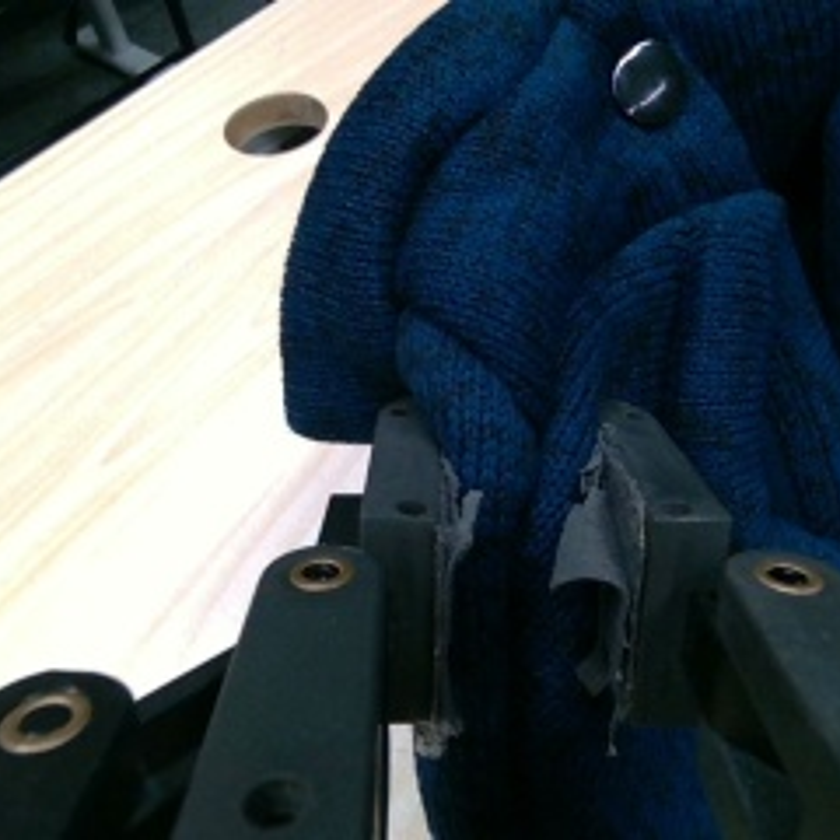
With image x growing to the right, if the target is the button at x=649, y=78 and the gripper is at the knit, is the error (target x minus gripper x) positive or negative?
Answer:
Positive
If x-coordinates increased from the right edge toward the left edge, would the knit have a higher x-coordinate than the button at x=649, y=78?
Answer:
Yes
